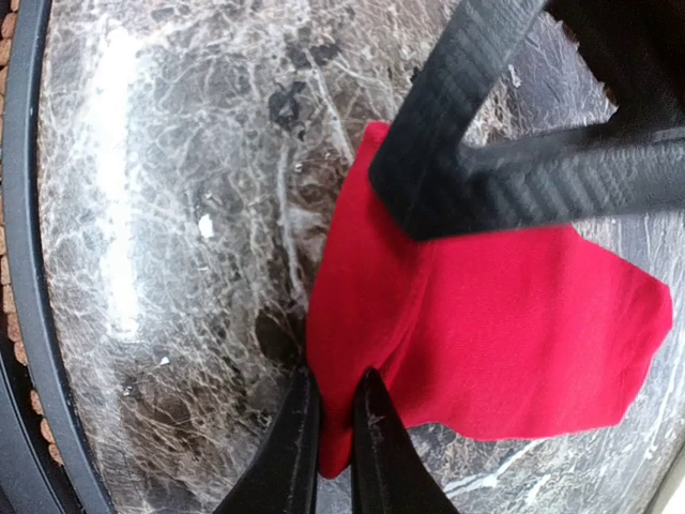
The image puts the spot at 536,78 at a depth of 10.4 cm.
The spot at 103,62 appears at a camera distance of 6.7 cm.
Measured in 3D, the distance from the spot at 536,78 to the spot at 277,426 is 13.0 cm.
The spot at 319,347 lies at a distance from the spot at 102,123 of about 7.1 cm.
